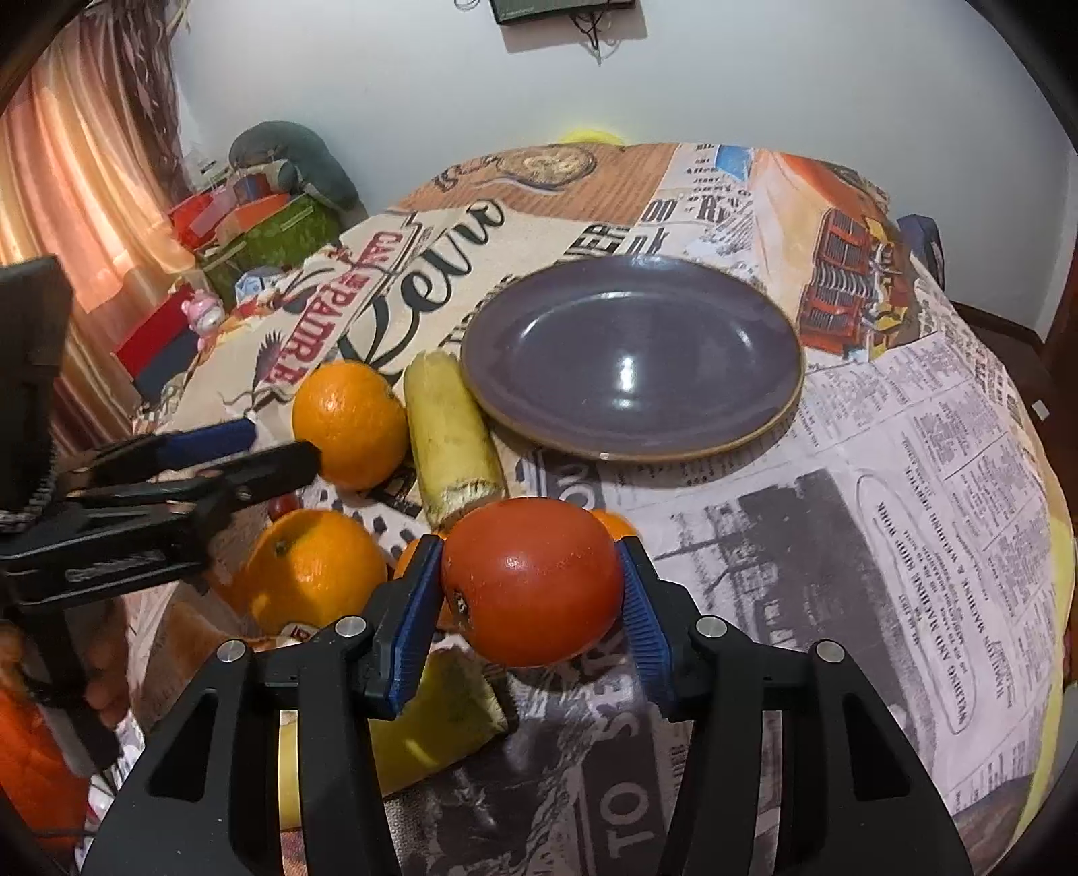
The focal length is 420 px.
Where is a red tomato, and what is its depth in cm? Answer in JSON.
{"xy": [533, 585], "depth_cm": 9.1}
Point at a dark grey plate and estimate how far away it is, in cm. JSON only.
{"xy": [615, 357], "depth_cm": 23.0}
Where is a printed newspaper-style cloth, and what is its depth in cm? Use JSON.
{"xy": [866, 515], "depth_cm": 13.9}
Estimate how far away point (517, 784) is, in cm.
10.3
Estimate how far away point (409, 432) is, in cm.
19.9
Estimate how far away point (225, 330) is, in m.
0.333
